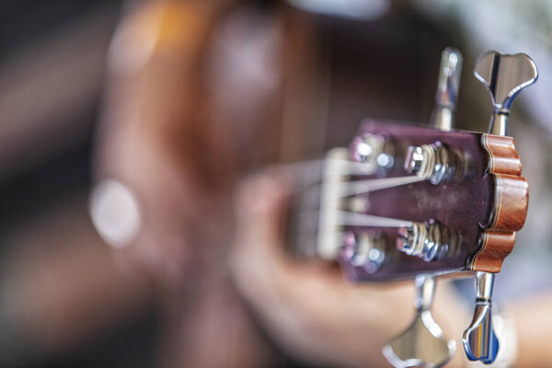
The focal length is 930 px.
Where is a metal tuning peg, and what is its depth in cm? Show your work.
Location: (482, 324)
Edges: (480, 360), (485, 272)
Apparent span = sqrt((485 - 480)^2 + (360 - 272)^2) = 88 px
True span ≈ 5.0 cm
Depth = focal length * true span / apparent span = 930 * 5.0 / 88 = 52.8 cm
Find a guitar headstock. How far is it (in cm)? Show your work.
Location: (431, 203)
Edges: (389, 361), (483, 54)
Apparent span = sqrt((483 - 389)^2 + (361 - 54)^2) = 321 px
True span ≈ 20.2 cm
Depth = focal length * true span / apparent span = 930 * 20.2 / 321 = 58.5 cm
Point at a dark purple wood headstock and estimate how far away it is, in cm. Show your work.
Location: (433, 203)
Edges: (343, 229), (523, 179)
Apparent span = sqrt((523 - 343)^2 + (229 - 179)^2) = 187 px
True span ≈ 11.6 cm
Depth = focal length * true span / apparent span = 930 * 11.6 / 187 = 57.7 cm
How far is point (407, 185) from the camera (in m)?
0.649
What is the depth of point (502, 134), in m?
0.556
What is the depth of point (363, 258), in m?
0.689
